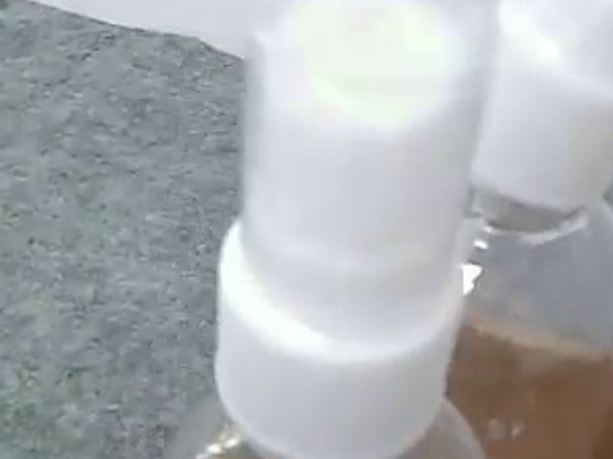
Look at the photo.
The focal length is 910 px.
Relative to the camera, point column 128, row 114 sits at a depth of 32.4 cm.
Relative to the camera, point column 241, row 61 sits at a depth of 35.0 cm.
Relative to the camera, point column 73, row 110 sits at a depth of 32.5 cm.
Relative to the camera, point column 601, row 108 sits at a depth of 10.2 cm.
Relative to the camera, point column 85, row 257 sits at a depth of 26.8 cm.
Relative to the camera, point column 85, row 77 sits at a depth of 34.0 cm.
